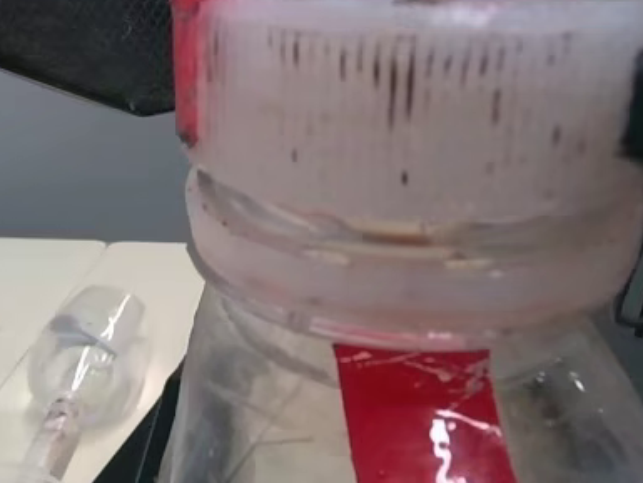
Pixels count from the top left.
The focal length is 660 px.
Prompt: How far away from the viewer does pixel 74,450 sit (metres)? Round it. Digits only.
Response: 0.38

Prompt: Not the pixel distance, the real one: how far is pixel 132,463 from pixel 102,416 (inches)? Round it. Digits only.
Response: 14

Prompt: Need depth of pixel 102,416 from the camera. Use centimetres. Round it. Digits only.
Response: 40

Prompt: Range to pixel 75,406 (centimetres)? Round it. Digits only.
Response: 41

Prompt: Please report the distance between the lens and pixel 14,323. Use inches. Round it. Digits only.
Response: 20

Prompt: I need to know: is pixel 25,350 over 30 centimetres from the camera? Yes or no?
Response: Yes

